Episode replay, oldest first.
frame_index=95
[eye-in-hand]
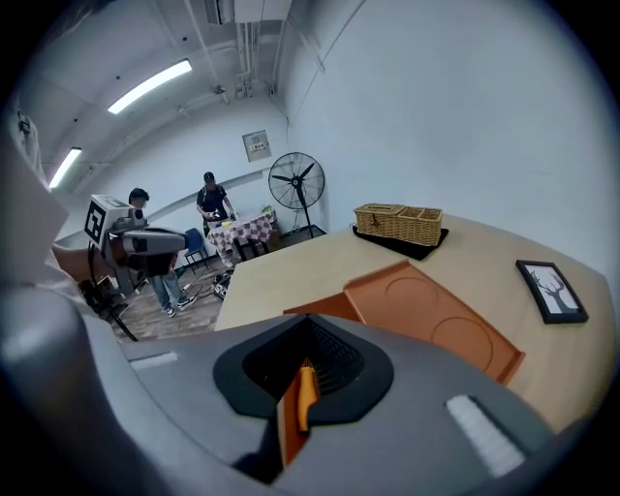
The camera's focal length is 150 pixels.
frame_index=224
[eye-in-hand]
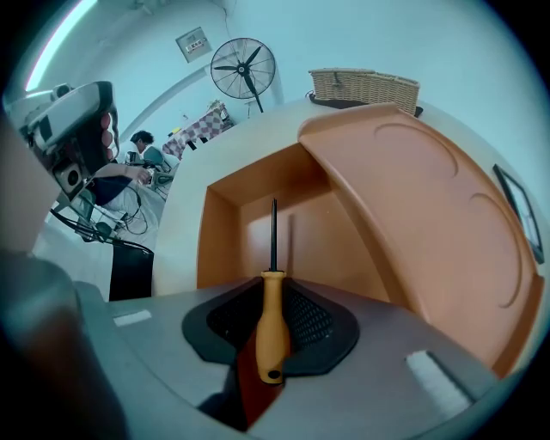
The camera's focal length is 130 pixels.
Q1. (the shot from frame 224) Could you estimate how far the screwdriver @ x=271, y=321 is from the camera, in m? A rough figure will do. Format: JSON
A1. {"estimate_m": 0.1}

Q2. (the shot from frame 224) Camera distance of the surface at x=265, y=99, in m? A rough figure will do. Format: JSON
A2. {"estimate_m": 1.8}

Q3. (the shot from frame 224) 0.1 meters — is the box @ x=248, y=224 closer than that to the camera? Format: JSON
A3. {"estimate": false}

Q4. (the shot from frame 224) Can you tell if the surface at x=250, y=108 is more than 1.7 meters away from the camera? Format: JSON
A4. {"estimate": true}

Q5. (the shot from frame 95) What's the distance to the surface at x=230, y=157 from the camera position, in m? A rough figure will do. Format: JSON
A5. {"estimate_m": 2.4}

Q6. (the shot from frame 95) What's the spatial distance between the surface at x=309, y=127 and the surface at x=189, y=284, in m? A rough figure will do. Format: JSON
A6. {"estimate_m": 3.2}

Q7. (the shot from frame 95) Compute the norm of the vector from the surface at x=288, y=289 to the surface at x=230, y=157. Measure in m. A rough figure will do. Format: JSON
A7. {"estimate_m": 3.1}

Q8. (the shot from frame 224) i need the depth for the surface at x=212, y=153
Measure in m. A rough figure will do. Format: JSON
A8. {"estimate_m": 0.3}

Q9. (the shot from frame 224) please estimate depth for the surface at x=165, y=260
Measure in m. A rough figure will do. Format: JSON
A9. {"estimate_m": 0.2}

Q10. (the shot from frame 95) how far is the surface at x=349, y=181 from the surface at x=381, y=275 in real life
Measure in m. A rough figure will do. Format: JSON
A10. {"estimate_m": 1.3}

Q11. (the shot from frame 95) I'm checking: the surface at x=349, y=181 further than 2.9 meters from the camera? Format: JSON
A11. {"estimate": false}

